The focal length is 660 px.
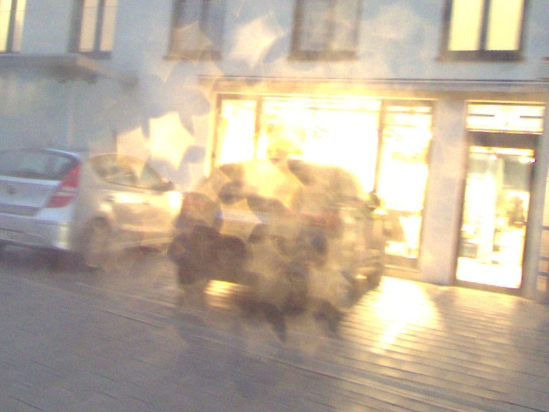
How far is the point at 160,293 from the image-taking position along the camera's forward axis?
655 cm

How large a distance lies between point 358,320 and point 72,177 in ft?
11.8

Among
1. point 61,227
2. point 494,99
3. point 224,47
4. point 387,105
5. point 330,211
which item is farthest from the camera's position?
point 224,47

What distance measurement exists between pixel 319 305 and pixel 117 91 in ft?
26.4

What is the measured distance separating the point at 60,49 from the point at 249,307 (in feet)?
29.3

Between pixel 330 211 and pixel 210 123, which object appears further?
pixel 210 123

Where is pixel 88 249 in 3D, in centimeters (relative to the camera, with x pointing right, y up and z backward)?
(-222, -49, -766)

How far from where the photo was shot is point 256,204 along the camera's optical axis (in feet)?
20.6

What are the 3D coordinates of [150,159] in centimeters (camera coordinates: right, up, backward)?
(-241, 86, -1250)

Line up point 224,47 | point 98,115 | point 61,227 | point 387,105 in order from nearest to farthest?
point 61,227
point 387,105
point 224,47
point 98,115

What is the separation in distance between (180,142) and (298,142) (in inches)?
88.2

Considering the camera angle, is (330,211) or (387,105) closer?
(330,211)

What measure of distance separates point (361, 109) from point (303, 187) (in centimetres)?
522

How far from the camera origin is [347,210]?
6.20 m

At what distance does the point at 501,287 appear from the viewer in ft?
34.1

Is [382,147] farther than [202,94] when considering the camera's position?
No

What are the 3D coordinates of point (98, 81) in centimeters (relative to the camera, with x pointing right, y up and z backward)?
(-358, 245, -1299)

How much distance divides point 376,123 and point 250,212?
7.76 m

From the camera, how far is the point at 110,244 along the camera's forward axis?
820cm

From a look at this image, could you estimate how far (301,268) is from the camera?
611cm

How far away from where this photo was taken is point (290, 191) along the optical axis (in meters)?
6.22

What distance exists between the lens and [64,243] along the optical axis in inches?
289

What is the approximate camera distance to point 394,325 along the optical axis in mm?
6835
